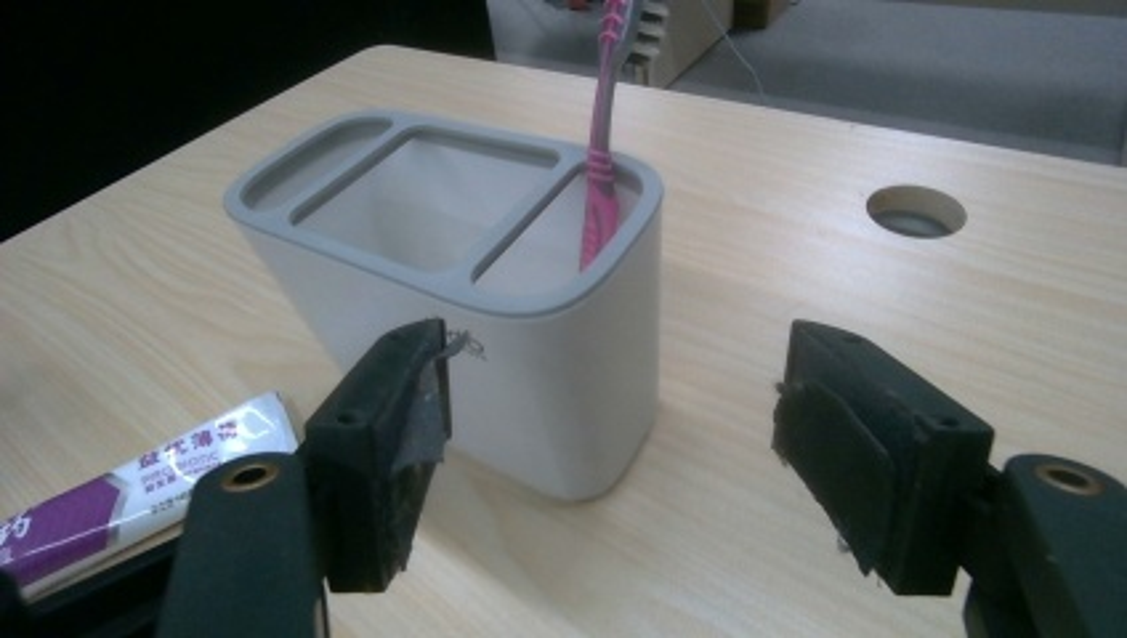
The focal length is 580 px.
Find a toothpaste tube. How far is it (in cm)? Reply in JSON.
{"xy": [118, 509], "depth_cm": 23.0}
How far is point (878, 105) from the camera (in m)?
1.58
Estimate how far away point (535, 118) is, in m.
0.45
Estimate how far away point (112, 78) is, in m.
0.67
